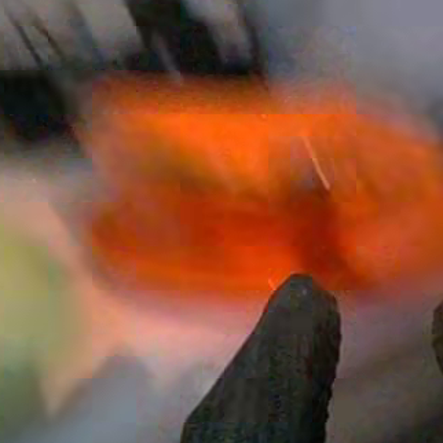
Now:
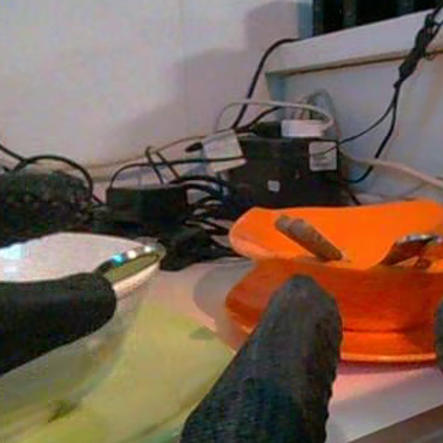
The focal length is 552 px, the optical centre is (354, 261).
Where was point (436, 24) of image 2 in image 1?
out of view
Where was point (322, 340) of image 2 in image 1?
on the gripper
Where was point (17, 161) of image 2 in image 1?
out of view
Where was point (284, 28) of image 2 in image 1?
out of view
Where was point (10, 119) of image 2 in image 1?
out of view
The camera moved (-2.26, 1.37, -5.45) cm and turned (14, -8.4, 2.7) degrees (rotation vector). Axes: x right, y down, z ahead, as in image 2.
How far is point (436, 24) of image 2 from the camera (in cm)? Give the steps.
Match in image 1: out of view, so can't triangulate
Depth by eye: about 50.6 cm
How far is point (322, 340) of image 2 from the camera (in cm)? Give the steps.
Match in image 1: it moves with the camera, so can't triangulate
Depth by eye: about 9.0 cm
